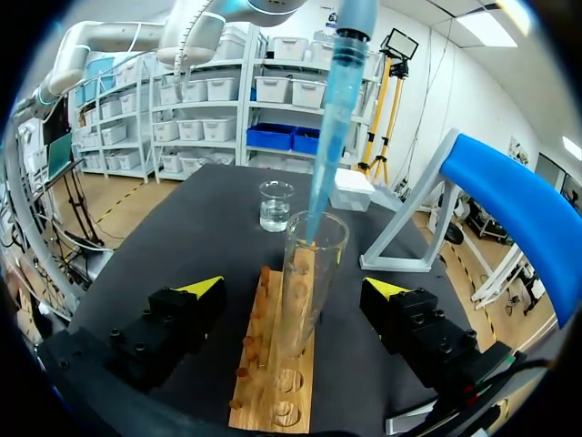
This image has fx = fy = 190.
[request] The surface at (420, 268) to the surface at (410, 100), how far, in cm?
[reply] 234.6cm.
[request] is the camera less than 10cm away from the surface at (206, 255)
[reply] No.
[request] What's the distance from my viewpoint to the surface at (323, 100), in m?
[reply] 1.505m.
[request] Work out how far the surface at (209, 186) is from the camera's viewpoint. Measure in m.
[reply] 0.502m.
